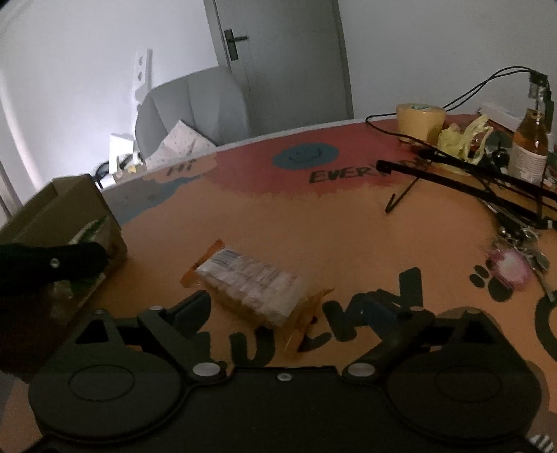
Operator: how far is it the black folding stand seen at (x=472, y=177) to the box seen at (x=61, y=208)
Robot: About 42.6 centimeters.
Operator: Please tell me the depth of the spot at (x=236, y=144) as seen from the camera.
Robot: About 47.4 centimeters.
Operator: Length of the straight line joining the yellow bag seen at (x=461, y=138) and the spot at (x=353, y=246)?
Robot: About 20.5 centimeters.
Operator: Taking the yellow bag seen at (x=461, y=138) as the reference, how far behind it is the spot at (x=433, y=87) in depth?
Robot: About 51.9 centimeters.
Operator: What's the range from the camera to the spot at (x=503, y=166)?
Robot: About 23.9 centimeters.
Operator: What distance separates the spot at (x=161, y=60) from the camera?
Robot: About 143.9 centimeters.
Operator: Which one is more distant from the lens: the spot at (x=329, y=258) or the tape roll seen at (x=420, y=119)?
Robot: The tape roll seen at (x=420, y=119).
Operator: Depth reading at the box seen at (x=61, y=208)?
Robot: About 17.6 centimeters.
